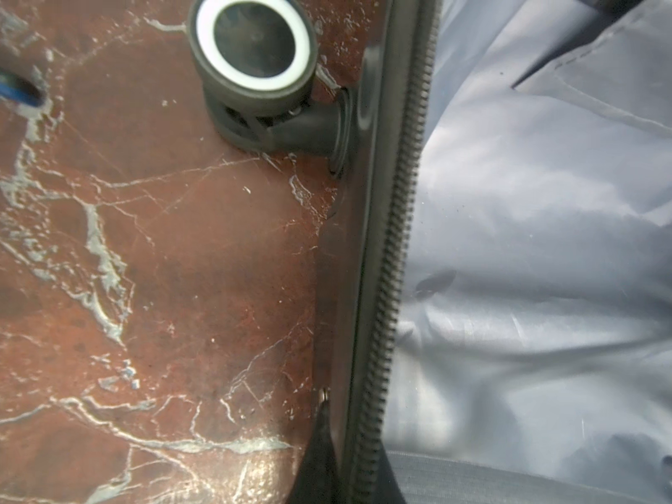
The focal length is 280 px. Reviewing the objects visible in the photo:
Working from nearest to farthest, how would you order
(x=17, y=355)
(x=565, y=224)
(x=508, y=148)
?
1. (x=17, y=355)
2. (x=508, y=148)
3. (x=565, y=224)

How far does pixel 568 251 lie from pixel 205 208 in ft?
0.81

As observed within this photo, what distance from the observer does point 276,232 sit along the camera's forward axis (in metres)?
0.17

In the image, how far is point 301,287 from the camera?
0.17 metres

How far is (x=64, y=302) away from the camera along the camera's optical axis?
141 millimetres

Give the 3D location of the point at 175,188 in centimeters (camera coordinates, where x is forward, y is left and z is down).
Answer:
(15.5, 8.7, -3.2)

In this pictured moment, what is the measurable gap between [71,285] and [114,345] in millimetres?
34

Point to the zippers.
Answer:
(390, 270)

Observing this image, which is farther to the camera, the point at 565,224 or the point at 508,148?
the point at 565,224

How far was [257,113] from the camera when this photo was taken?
13.0 cm

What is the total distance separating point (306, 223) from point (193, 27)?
0.10 m

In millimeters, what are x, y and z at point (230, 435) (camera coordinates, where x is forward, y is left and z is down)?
(159, 58, 95)

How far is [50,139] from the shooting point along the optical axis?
141 millimetres

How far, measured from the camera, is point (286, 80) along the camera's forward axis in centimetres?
12.5

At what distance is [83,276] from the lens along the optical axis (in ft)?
0.47

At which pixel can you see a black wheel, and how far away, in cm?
(255, 52), 12.3 cm

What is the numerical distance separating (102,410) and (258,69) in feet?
0.56

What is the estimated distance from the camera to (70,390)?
14.1cm

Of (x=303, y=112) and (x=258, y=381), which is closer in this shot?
(x=303, y=112)
